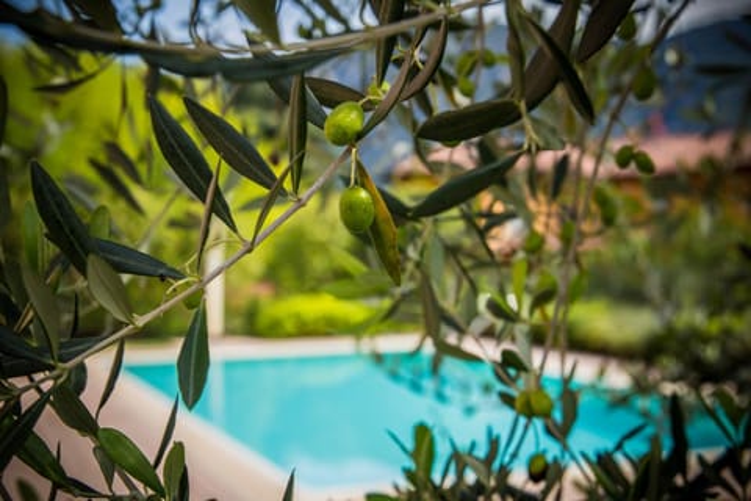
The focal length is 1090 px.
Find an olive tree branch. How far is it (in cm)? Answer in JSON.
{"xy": [199, 282], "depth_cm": 44.7}
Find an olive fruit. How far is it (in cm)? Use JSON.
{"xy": [357, 209], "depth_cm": 44.6}
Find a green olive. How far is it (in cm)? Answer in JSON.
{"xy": [344, 124], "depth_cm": 43.5}
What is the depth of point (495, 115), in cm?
46.0
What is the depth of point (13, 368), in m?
0.440
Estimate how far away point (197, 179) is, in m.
0.471
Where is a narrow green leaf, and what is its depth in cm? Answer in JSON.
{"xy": [186, 160], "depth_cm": 46.6}
